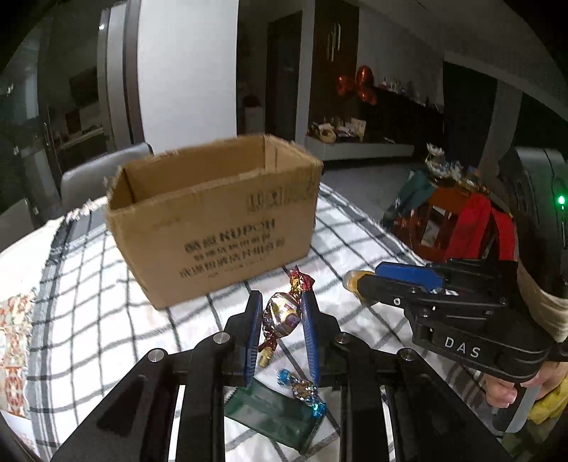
**how far away is the foil-wrapped candy at (282, 315) from the camera in this shot
A. 6.5cm
B. 3.7cm
C. 11.6cm
D. 2.1cm**
C.

**From the open cardboard box at (217, 217), how far is the red-draped stool at (458, 220)?
A. 58.5cm
B. 96.6cm
C. 159.3cm**
A.

**From where this photo was taken, how far away is the blue-wrapped candy at (302, 389)?
A. 34.3cm
B. 17.1cm**
B.

**What is the direct line distance between the blue-wrapped candy at (302, 389) and the foil-wrapped candy at (282, 315)?
A. 11.4cm
B. 25.1cm
C. 5.2cm**
A.

**How far back from the lens is the dark green packet at (270, 414)?
A. 22.9cm
B. 33.8cm
C. 15.5cm
D. 49.9cm**
C.

**Range to the spot at pixel (419, 269)?
A. 14.1cm
B. 43.1cm
C. 8.0cm
D. 24.6cm**
A.

**I need to know: is the grey chair at (103, 174) over 30cm from the camera?
A. No
B. Yes**
B.

